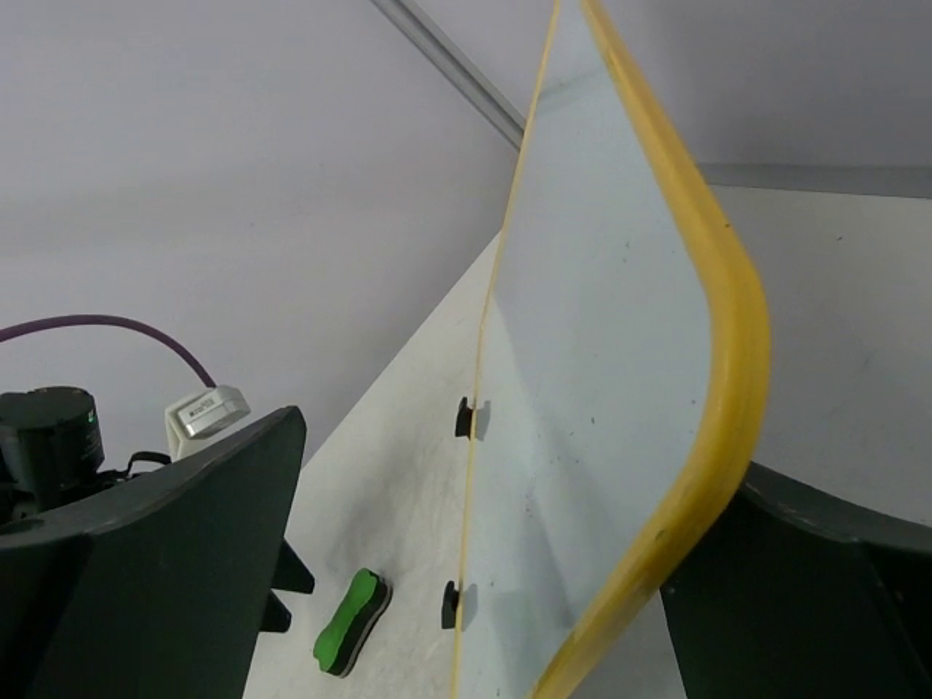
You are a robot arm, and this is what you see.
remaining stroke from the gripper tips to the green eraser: 0.6 in
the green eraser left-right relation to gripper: left
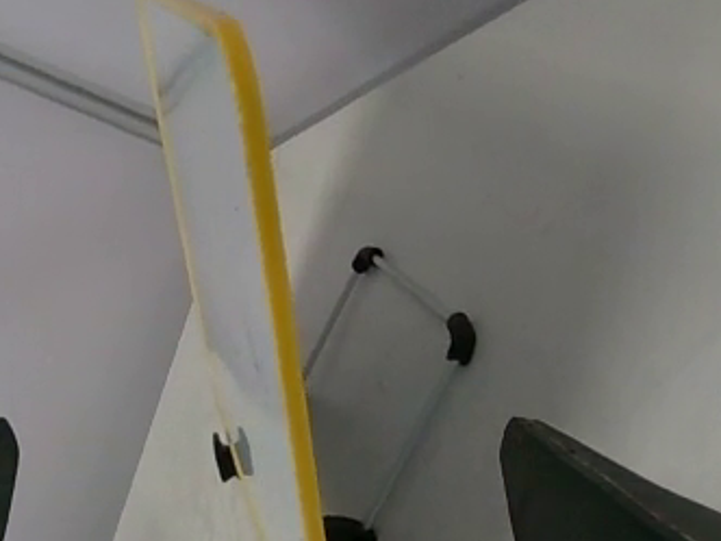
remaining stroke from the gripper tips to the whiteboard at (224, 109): 4.3 in
